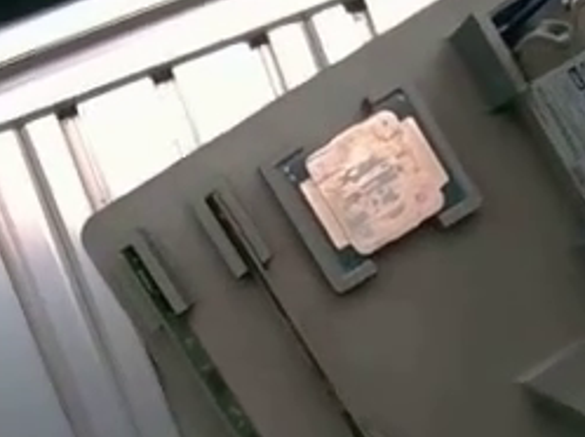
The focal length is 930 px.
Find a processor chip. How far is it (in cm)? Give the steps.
Pixel: (374, 189)
Edges: (316, 218), (430, 149)
Size in pixels = √((430 - 316)² + (218 - 149)²) = 133 px
Real size ≈ 5.0 cm
Depth = focal length · real size / size in pixels = 930 · 5.0 / 133 = 35.0 cm
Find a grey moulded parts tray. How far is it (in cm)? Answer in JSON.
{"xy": [362, 391], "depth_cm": 36.1}
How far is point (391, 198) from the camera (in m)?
0.343
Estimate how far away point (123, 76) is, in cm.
36.0
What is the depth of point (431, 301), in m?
0.359
